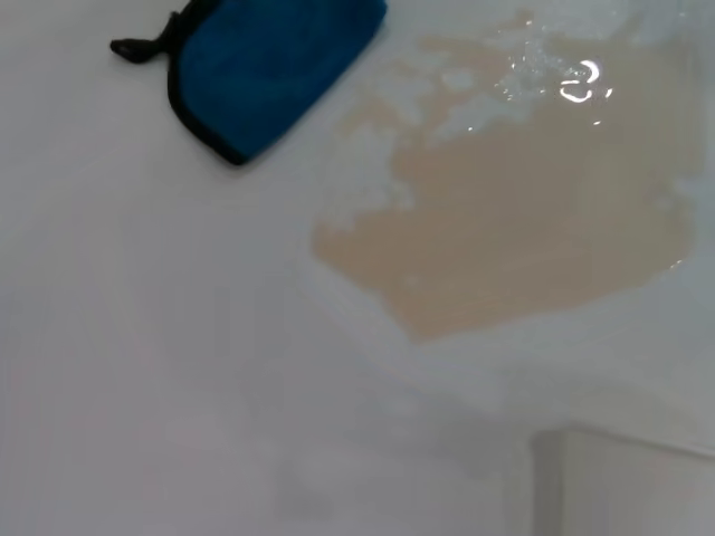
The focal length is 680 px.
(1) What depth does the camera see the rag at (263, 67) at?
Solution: about 37.7 centimeters
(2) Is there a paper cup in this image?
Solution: no
